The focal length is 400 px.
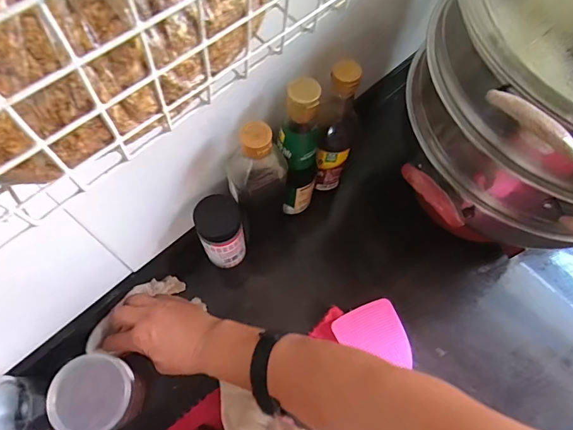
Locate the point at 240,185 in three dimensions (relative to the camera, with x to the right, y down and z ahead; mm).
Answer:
(-50, -32, 432)

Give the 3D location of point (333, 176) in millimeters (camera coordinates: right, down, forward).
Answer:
(68, -56, 581)

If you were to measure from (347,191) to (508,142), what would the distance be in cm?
40.9

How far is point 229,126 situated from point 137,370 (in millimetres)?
335

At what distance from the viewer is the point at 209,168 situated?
45.8 centimetres

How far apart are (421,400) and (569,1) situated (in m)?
0.395

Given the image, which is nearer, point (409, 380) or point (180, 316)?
point (409, 380)

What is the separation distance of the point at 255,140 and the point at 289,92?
6.2cm

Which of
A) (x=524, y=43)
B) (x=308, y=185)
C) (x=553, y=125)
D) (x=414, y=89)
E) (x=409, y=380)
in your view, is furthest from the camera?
(x=308, y=185)

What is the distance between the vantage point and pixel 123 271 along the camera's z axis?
494 mm

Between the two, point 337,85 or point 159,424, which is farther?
point 159,424

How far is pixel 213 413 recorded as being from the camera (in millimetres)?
493

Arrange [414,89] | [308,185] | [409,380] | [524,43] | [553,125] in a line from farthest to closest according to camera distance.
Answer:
1. [308,185]
2. [414,89]
3. [524,43]
4. [409,380]
5. [553,125]

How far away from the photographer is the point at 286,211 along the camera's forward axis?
59.1cm

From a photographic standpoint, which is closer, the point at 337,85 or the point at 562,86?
the point at 562,86

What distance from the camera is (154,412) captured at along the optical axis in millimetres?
504

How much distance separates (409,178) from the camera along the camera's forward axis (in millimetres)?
437

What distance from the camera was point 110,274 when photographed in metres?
0.486

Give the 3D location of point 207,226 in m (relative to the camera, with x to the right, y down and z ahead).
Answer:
(-0.093, 0.013, 0.469)

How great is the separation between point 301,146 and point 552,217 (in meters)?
0.263

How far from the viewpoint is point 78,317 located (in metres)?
0.480

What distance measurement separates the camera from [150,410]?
505 mm

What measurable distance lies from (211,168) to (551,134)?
0.326 m
